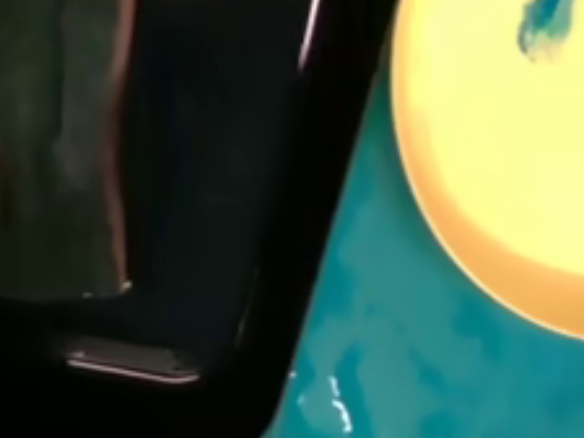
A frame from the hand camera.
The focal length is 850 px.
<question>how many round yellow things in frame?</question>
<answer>one</answer>
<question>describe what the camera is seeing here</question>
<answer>A close, blurry view of a glossy black object with rounded corners on the left and part of a round yellow dish on the right, over a shiny teal surface.</answer>
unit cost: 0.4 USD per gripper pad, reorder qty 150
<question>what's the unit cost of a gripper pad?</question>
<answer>It's 0.4 USD per gripper pad.</answer>
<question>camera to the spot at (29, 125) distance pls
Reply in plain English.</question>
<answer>The spot at (29, 125) has a depth from the camera of 0.215 meters.</answer>
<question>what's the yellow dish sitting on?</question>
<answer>a glossy teal surface</answer>
